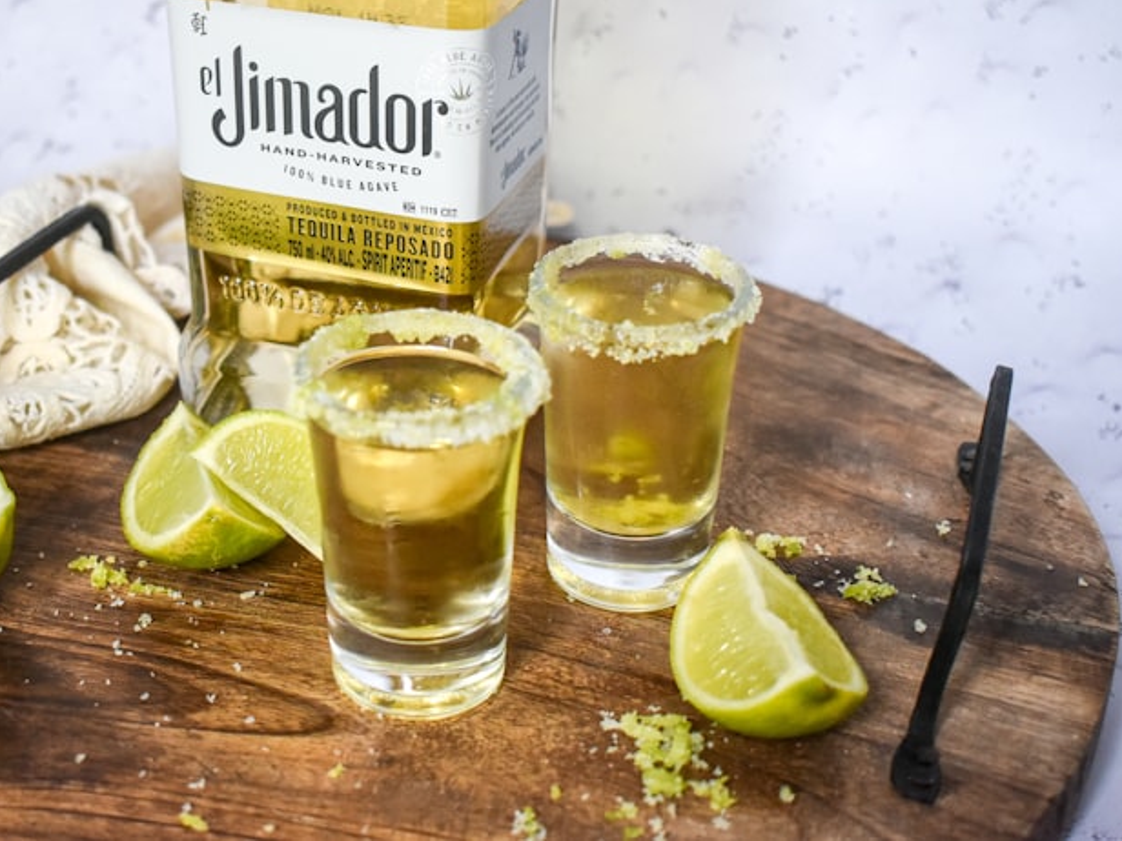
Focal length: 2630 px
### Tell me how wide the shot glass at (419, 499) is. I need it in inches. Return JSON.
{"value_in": 1.6}

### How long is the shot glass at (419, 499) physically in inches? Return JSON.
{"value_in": 3.4}

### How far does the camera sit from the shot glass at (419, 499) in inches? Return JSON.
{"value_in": 21.5}

